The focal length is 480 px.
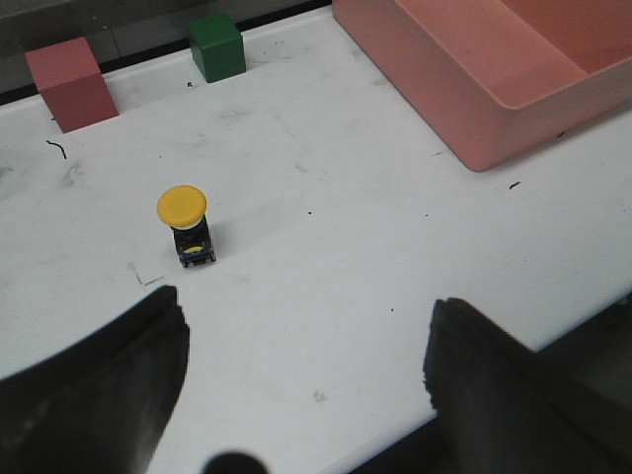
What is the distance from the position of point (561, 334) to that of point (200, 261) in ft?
1.01

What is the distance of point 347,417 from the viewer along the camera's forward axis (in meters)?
0.36

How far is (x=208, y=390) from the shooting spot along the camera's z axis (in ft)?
1.20

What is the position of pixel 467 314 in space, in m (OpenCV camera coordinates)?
(0.030, 0.020, 0.098)

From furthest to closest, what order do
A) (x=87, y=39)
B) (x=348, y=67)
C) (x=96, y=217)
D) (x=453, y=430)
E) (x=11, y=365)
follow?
(x=348, y=67)
(x=87, y=39)
(x=96, y=217)
(x=11, y=365)
(x=453, y=430)

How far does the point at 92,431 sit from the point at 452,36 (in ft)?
2.05

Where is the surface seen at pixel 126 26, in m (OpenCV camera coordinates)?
(-0.204, -0.203, 0.525)

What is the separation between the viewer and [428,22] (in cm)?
62.1

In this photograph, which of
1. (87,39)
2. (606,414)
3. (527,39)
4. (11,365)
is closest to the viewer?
(606,414)

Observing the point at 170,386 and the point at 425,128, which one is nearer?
the point at 170,386

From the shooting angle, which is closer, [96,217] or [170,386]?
[170,386]

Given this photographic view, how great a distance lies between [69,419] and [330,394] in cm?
32.0

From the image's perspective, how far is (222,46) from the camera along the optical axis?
52.1cm

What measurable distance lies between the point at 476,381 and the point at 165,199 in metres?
0.32

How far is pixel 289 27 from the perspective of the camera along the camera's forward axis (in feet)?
2.00

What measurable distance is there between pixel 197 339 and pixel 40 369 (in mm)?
326

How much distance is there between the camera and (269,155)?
499 millimetres

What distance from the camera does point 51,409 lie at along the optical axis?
0.07 m

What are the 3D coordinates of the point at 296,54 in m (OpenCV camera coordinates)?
(-0.024, -0.192, 0.583)

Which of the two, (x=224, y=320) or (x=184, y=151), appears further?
(x=184, y=151)

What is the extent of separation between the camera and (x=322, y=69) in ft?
1.87

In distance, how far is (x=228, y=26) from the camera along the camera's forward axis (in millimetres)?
530

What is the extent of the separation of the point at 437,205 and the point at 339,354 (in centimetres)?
17.7
